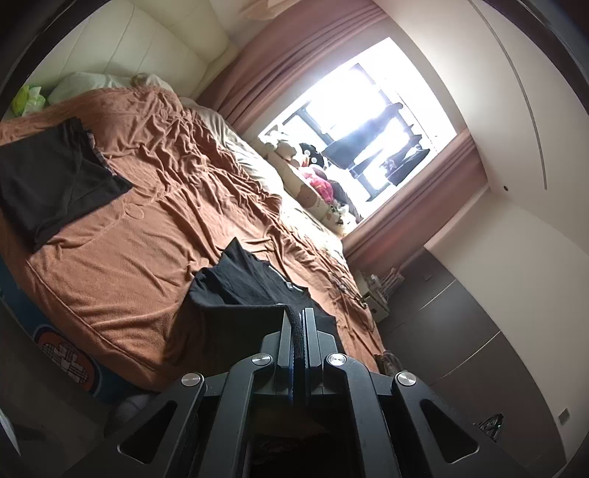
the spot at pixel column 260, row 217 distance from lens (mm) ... 948
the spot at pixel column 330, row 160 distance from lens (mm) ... 2191
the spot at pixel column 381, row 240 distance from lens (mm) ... 2072
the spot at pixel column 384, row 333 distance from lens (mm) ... 1942
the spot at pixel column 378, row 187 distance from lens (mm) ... 2765
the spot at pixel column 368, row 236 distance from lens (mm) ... 2018
